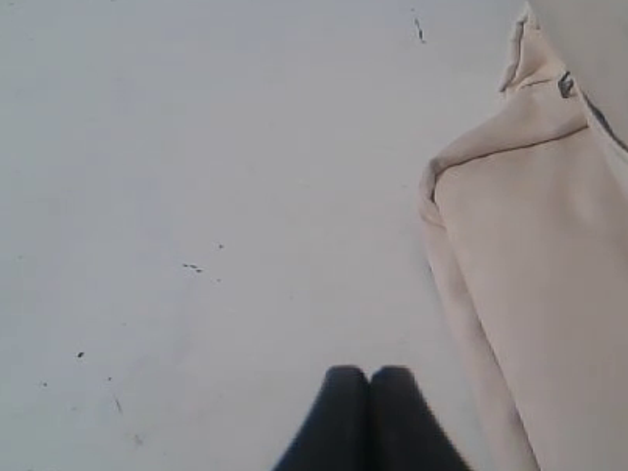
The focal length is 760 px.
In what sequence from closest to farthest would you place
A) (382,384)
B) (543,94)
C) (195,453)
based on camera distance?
(382,384) → (195,453) → (543,94)

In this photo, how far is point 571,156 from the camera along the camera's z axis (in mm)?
321

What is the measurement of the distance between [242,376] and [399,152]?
14.9 cm

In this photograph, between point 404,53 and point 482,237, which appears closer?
point 482,237

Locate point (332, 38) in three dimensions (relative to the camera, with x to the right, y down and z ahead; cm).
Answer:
(1.1, -11.8, 45.8)

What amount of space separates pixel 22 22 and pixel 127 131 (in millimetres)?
140

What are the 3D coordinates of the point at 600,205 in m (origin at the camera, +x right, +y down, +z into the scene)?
(0.113, -0.012, 0.298)

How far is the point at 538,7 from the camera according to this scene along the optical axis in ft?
0.670

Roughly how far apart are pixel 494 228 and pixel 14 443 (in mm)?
192

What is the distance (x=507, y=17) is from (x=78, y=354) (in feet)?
1.071

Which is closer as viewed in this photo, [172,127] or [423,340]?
[423,340]

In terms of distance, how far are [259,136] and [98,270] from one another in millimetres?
110

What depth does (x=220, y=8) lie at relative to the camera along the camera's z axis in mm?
489

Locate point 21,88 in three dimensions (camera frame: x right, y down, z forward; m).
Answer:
(-0.159, -0.080, 0.428)

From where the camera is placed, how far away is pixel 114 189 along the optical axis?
14.31 inches

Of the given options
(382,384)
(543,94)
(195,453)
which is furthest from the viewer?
(543,94)

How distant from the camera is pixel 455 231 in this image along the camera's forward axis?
314 mm

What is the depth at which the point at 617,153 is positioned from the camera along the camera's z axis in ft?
0.607

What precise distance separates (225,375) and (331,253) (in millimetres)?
73

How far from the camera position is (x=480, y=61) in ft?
1.430

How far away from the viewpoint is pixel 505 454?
0.827 ft

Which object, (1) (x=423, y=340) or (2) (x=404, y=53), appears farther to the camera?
(2) (x=404, y=53)

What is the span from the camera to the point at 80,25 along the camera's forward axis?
477 mm
